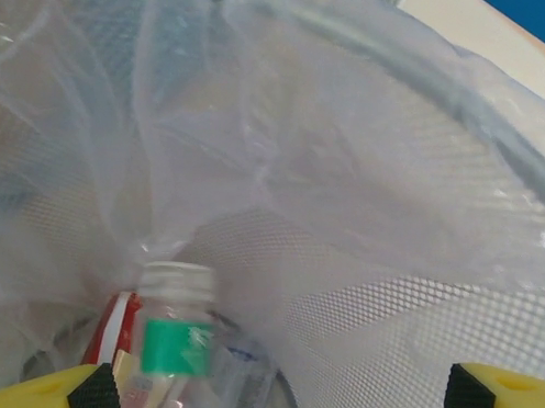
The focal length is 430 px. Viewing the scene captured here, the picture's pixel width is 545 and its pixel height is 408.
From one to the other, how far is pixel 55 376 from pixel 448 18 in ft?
1.560

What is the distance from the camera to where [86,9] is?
0.113 meters

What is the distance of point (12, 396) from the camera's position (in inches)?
2.91

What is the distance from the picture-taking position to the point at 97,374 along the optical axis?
3.40 inches

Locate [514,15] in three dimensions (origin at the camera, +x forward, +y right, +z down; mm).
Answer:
(401, 222, -173)

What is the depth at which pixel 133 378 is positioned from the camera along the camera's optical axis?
0.780ft

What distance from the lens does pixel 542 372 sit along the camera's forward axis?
0.128 m

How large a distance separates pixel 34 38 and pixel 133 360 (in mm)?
183

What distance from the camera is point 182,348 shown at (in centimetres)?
25.0

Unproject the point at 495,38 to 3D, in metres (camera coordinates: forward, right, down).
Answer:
(0.425, 0.216, -0.160)

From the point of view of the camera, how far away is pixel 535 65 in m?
0.416

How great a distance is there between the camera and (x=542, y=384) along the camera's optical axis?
0.252 feet

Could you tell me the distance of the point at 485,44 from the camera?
43.3 centimetres

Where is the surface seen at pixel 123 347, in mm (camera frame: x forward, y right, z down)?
(240, -84, 81)
